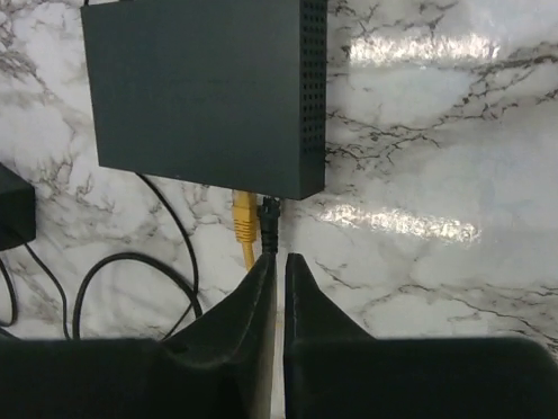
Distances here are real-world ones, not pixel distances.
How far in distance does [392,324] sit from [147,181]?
0.613 ft

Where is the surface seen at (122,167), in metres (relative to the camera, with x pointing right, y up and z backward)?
(-0.099, 0.027, -0.285)

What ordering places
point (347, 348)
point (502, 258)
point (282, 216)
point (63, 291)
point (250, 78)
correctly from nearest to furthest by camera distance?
point (347, 348) → point (502, 258) → point (250, 78) → point (282, 216) → point (63, 291)

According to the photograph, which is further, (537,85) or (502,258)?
(502,258)

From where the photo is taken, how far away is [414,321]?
0.222 metres

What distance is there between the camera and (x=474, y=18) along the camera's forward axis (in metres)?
0.173

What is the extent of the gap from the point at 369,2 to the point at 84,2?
8.15 inches

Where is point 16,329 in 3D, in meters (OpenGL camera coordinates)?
(-0.295, -0.135, -0.508)

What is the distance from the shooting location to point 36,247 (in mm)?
432

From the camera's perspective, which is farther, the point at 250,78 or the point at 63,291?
the point at 63,291

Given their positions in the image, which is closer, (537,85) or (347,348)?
(347,348)

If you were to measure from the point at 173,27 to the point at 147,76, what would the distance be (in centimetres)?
3.4

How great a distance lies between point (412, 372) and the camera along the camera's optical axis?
1.26 inches

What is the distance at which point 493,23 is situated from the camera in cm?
16.9

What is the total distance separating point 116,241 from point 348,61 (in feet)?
0.777

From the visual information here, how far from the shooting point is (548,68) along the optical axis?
16.2 centimetres

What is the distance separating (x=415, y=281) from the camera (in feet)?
0.708

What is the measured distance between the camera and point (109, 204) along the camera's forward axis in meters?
0.346

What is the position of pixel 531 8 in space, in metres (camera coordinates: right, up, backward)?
(0.096, 0.076, -0.161)

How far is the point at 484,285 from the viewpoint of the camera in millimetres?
197

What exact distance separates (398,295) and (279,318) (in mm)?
148

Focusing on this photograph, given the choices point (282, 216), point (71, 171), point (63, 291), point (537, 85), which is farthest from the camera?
point (63, 291)

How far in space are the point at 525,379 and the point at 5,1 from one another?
0.442 metres
